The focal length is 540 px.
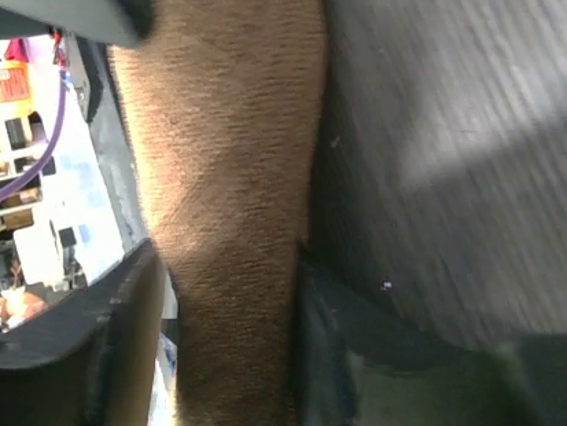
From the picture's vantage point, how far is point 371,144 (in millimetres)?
113

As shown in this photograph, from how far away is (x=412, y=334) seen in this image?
0.083 meters

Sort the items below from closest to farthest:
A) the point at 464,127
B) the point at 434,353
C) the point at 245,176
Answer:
the point at 434,353, the point at 464,127, the point at 245,176

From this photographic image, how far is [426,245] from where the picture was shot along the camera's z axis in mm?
107

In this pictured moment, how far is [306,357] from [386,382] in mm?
55

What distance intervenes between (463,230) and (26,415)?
7.4 cm

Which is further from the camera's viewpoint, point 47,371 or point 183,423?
point 183,423

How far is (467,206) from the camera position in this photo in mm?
94

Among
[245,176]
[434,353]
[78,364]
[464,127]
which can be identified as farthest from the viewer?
[245,176]

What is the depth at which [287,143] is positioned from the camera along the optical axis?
0.115m

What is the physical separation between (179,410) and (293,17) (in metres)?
0.092

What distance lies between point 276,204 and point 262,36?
3.5 cm

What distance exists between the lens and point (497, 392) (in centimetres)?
3.9

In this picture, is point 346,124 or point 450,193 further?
point 346,124

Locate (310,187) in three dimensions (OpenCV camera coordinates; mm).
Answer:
(7, -7, 139)

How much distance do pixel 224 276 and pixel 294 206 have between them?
0.022m

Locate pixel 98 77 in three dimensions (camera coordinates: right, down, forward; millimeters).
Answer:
(-126, -92, 351)

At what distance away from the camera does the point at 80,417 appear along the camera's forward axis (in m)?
0.065

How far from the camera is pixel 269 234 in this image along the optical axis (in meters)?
0.119

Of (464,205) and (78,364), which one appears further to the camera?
(464,205)

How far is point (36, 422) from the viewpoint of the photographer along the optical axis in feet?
0.178

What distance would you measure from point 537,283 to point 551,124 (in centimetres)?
2.5

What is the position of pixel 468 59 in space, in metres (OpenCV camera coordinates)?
(0.029, -0.024, 0.085)
